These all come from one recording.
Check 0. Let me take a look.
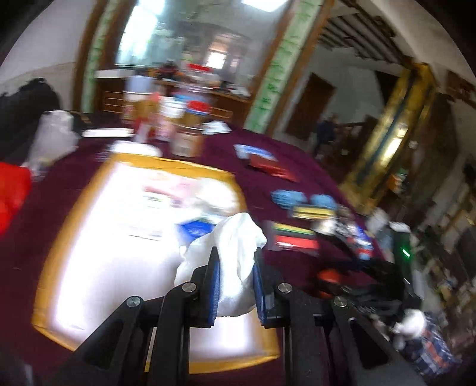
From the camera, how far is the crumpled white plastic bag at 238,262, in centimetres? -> Around 11.0 centimeters.
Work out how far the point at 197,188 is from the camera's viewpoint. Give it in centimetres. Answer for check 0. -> Around 29.1 centimeters.
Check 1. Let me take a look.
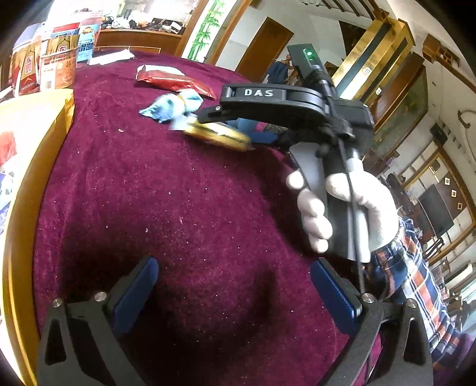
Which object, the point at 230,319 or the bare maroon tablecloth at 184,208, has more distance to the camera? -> The bare maroon tablecloth at 184,208.
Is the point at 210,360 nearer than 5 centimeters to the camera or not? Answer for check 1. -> No.
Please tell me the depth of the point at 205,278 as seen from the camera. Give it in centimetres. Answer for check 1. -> Around 12.0 centimeters.
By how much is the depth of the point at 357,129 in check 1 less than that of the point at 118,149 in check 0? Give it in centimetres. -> 23.2 centimeters.
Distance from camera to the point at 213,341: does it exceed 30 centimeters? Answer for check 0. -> No.
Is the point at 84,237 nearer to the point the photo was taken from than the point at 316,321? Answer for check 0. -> No.
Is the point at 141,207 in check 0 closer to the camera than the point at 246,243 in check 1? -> No.
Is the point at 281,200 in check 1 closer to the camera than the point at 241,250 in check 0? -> No.
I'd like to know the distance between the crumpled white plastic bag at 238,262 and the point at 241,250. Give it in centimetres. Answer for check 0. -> Around 0.8 centimeters.
